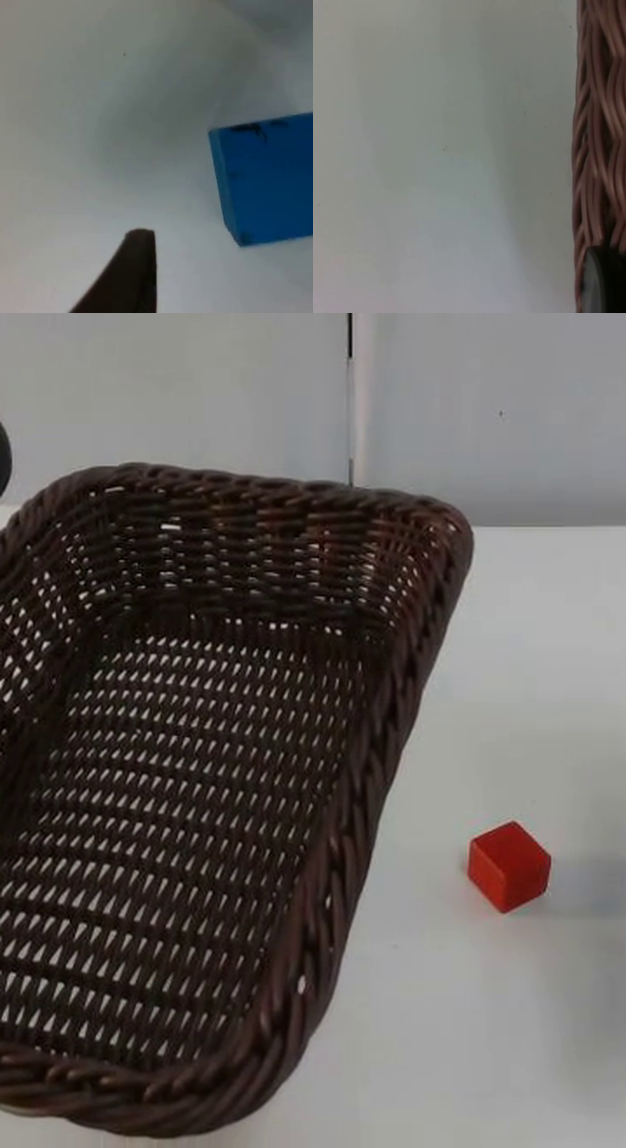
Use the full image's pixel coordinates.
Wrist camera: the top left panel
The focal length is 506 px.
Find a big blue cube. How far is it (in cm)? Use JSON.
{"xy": [284, 176], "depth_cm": 20.7}
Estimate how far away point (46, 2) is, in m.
0.256
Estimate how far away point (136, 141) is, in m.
0.254
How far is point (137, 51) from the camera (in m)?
0.257
